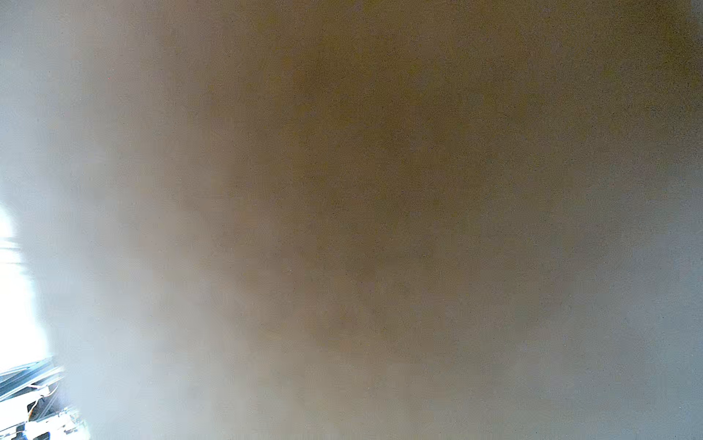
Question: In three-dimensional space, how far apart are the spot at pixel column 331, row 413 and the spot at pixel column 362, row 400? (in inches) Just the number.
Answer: 0.3

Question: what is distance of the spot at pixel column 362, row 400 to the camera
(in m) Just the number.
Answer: 0.060

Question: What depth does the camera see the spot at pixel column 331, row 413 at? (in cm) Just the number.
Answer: 6.0

